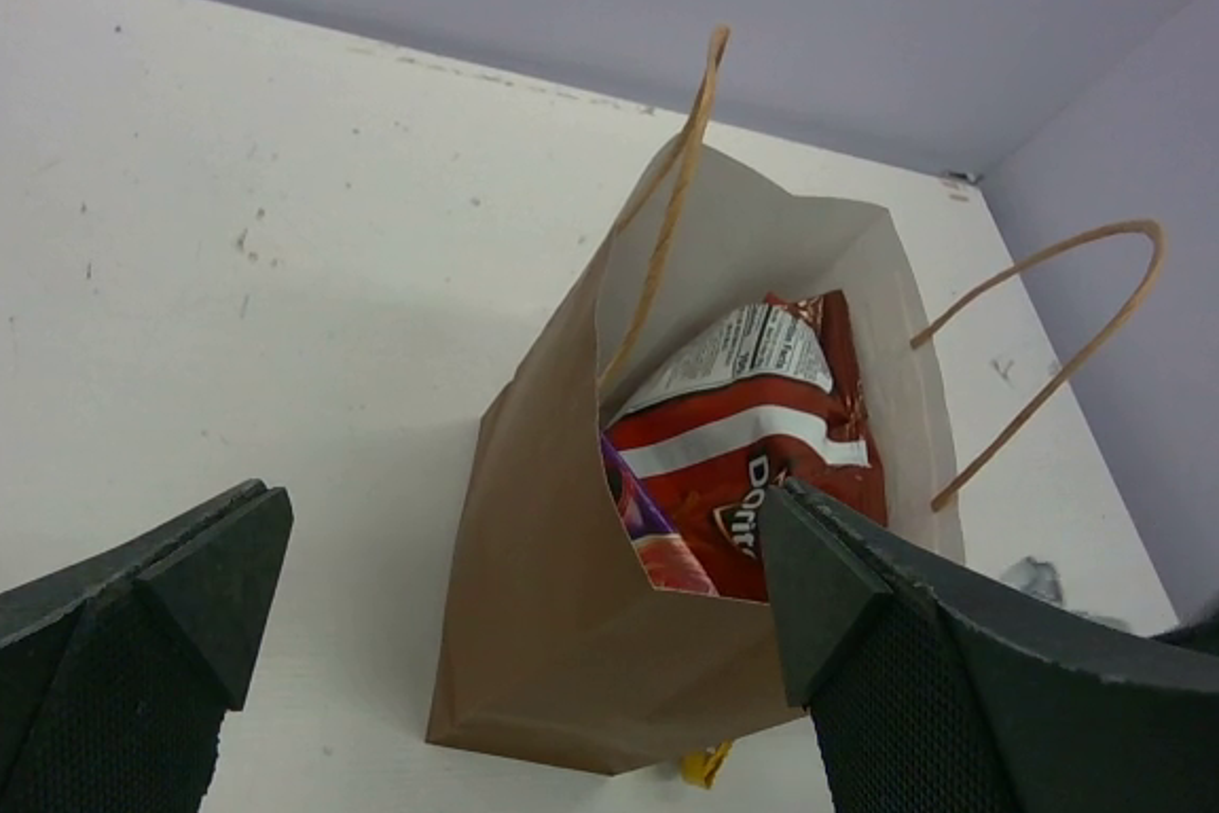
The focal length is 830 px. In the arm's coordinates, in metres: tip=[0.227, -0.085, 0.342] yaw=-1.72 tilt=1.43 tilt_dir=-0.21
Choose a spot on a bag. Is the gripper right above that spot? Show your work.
Bag: at (576, 665)
Going straight down, the gripper lands at: (289, 791)
Error right in the image ≈ 0.077 m
Error up in the image ≈ 0.024 m
Image right, in the arm's axes = (cos(yaw), sin(yaw)) = (cos(-1.72), sin(-1.72)) = (-0.149, -0.989)
Image up, in the arm's axes = (-sin(yaw), cos(yaw)) = (0.989, -0.149)
Move = error right × image right + error up × image up = 0.077 × (-0.149, -0.989) + 0.024 × (0.989, -0.149) = (0.012, -0.080) m
Goal = tip + move = (0.227, -0.085) + (0.012, -0.080) = (0.239, -0.165) m
Distance to move = √(0.012² + (-0.080)²) = 0.081 m
Lined up (within 0.02 m)? 0.081 ≥ 0.02, so no
